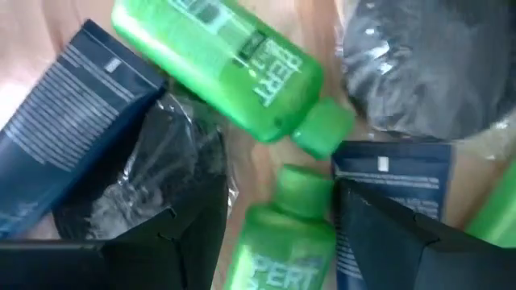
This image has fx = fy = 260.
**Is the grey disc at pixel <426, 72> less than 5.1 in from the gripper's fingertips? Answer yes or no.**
Yes.

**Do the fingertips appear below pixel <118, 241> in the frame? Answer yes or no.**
No.

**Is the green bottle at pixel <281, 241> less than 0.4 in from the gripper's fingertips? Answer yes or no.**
No.

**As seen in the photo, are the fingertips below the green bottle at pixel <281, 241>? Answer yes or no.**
No.

